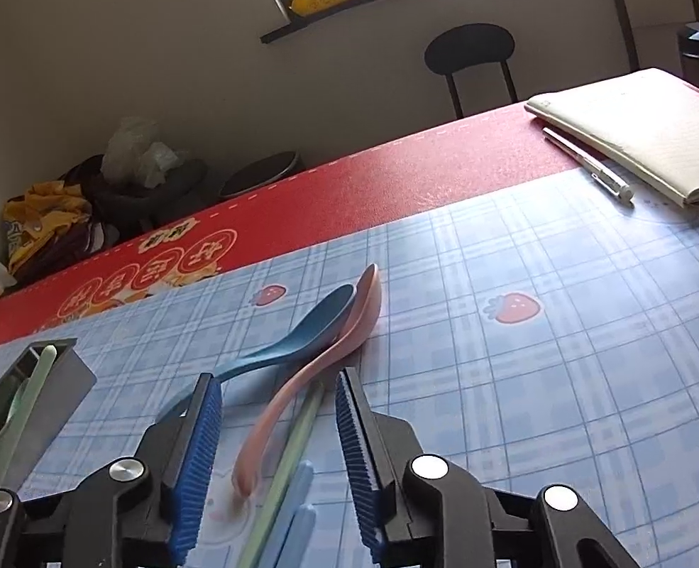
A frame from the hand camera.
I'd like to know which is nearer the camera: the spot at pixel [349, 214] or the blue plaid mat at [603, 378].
The blue plaid mat at [603, 378] is in front.
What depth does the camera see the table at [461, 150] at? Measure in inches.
Close to 16.4 inches.
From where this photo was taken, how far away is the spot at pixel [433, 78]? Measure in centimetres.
The camera is 109.5 centimetres from the spot at pixel [433, 78].
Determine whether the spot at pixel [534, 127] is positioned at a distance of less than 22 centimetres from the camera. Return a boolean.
false
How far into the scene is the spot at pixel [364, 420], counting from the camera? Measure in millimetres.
The depth is 94 millimetres.
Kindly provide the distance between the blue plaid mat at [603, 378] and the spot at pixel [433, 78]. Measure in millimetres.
Around 1111 millimetres, point to point.
